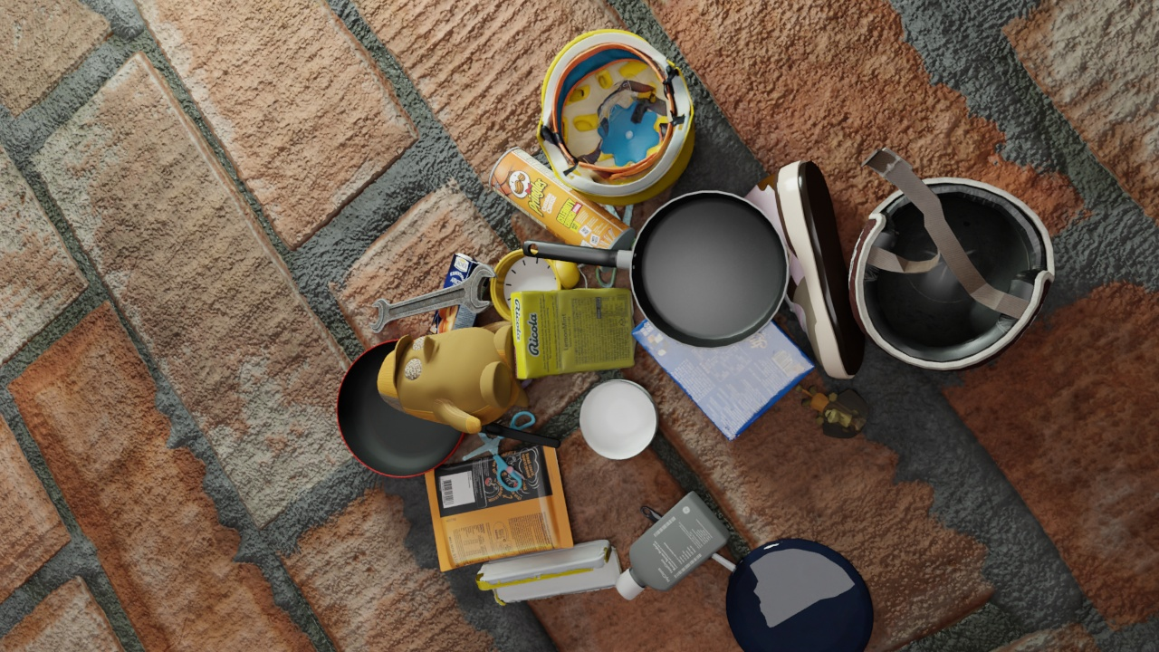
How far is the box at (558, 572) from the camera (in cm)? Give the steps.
Endpoints: (479, 588), (619, 560)
Real size ~ 21.0 cm
Size in the image = sqrt((619 - 479)**2 + (588 - 560)**2) = 143 px
Focal length ~ 830 px
Distance from the camera = focal length * real size / size in the image = 830 * 21.0 / 143 = 121.9 cm
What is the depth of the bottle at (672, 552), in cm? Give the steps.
Endpoints: (620, 594), (713, 512)
Real size ~ 17.6 cm
Size in the image = sqrt((713 - 620)**2 + (594 - 512)**2) = 124 px
Distance from the camera = focal length * real size / size in the image = 830 * 17.6 / 124 = 117.8 cm
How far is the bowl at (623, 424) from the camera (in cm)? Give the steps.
Endpoints: (618, 379), (618, 460)
Real size ~ 11.7 cm
Size in the image = 460 - 379 = 81 px
Distance from the camera = focal length * real size / size in the image = 830 * 11.7 / 81 = 119.9 cm
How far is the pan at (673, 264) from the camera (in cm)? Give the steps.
Endpoints: (526, 256), (736, 195)
Real size ~ 29.1 cm
Size in the image = sqrt((736 - 526)**2 + (256 - 195)**2) = 219 px
Distance from the camera = focal length * real size / size in the image = 830 * 29.1 / 219 = 110.3 cm
